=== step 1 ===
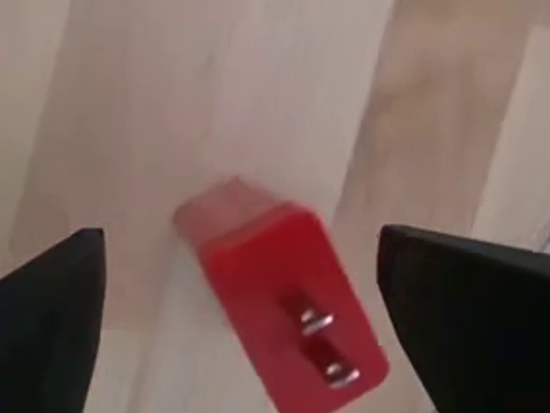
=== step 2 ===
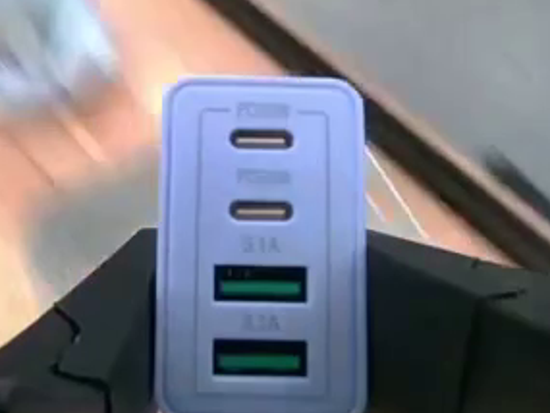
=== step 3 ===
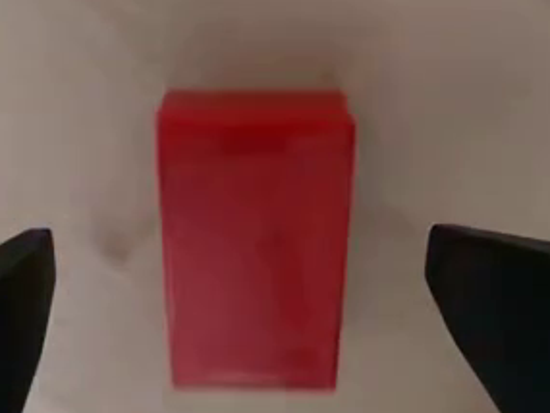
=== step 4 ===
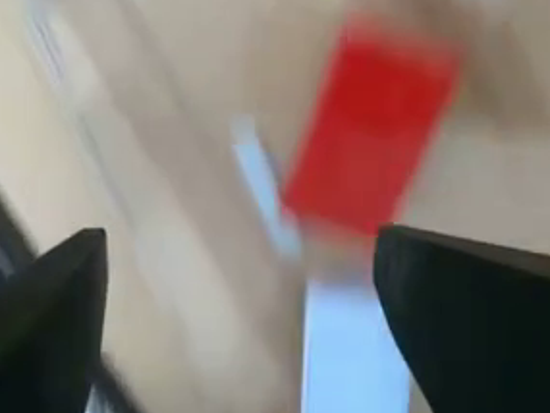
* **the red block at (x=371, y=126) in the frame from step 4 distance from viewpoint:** 18.5 cm
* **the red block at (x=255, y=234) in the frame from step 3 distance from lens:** 11.8 cm
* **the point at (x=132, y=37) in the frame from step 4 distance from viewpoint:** 20.8 cm
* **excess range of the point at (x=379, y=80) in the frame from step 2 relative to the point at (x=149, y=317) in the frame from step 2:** 138.8 cm
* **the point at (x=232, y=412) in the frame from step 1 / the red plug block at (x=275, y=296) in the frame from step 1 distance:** 8.1 cm
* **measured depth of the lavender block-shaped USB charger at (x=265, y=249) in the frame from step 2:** 8.4 cm
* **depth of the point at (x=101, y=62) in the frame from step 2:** 45.1 cm
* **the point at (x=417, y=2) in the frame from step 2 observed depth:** 157.2 cm
